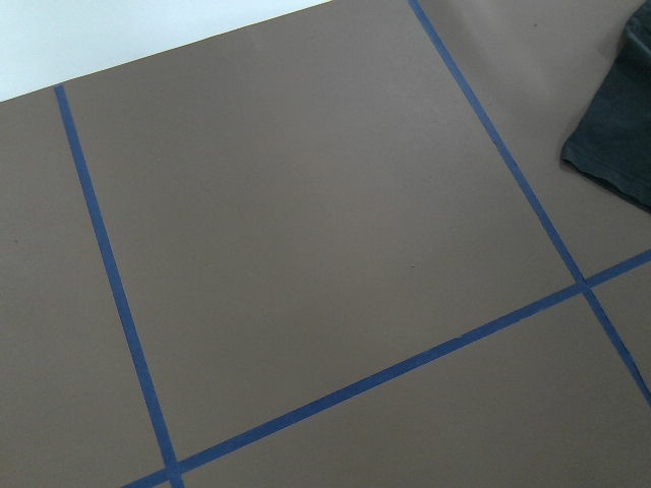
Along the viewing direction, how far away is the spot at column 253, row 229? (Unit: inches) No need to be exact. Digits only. 18
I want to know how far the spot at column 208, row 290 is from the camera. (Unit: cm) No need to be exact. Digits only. 43
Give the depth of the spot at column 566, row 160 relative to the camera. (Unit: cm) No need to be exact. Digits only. 49
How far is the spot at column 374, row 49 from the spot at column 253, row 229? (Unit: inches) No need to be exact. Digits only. 10
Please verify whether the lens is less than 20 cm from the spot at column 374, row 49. No
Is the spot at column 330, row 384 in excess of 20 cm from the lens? Yes
